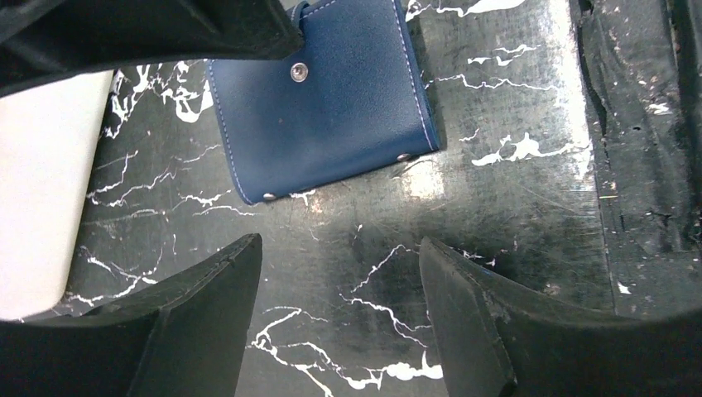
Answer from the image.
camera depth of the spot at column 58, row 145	9.1 inches
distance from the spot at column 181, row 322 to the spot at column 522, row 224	5.2 inches
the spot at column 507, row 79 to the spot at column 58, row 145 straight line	10.6 inches
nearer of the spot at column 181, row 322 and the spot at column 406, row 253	the spot at column 181, row 322
